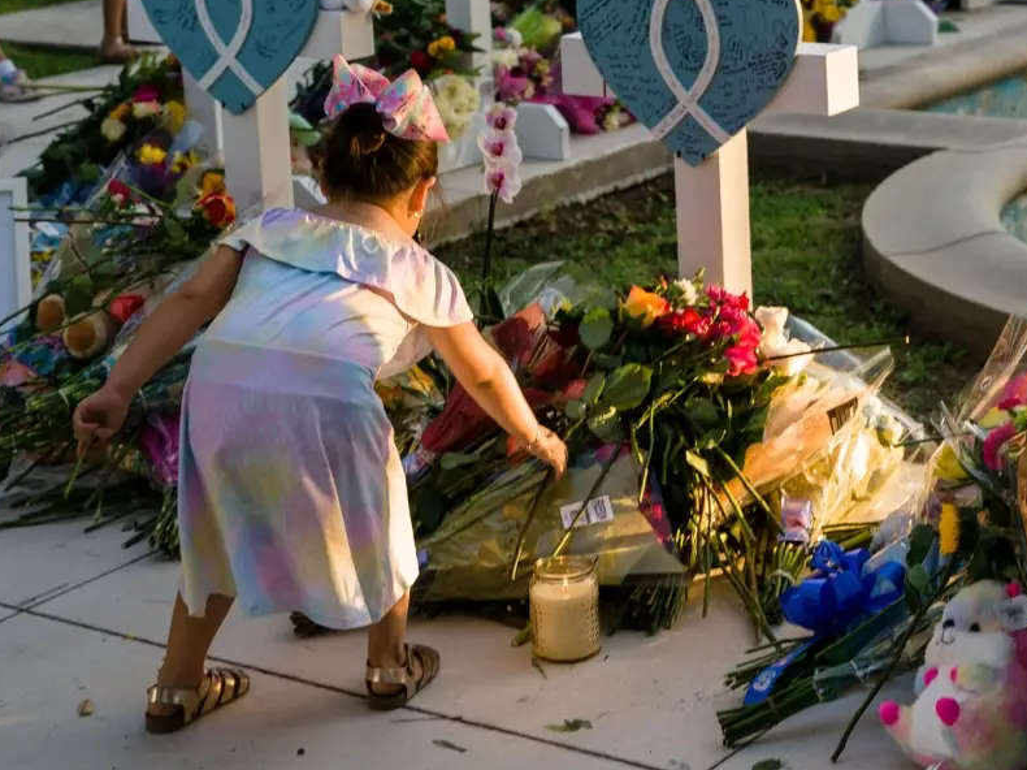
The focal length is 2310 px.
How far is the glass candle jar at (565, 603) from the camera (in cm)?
406.2
